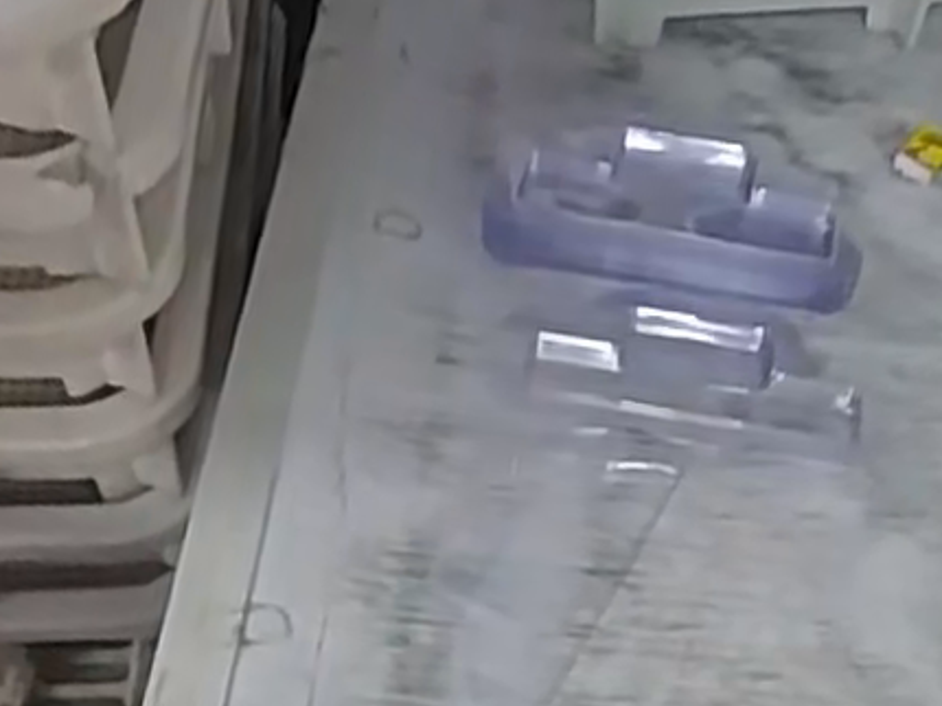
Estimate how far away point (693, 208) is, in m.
0.53
